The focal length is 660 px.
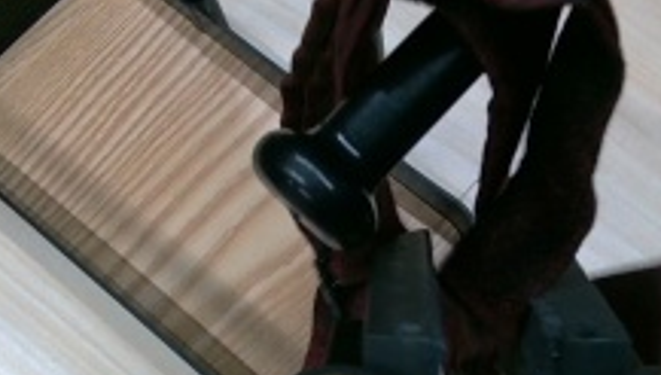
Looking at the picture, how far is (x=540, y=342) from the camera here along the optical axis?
3.11 inches

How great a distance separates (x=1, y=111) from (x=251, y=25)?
0.338 feet

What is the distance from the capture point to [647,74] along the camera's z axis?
0.879 ft

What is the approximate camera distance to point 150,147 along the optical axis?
0.876ft

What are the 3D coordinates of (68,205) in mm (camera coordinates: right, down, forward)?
(-98, 8, 262)

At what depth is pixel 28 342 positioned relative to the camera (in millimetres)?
254

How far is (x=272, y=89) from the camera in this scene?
271 millimetres

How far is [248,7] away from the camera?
0.293 meters

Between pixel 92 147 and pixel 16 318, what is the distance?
0.070 meters

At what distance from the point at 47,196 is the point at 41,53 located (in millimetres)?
61

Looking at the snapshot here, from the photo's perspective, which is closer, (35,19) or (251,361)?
(251,361)

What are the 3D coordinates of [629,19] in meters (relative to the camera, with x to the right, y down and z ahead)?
(0.128, -0.072, 0.277)

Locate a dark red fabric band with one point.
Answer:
(528, 111)

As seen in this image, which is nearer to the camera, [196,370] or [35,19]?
[196,370]

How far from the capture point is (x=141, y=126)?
0.887ft

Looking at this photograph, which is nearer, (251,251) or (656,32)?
(251,251)

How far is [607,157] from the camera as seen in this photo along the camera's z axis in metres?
0.257

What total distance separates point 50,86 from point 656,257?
0.810 feet
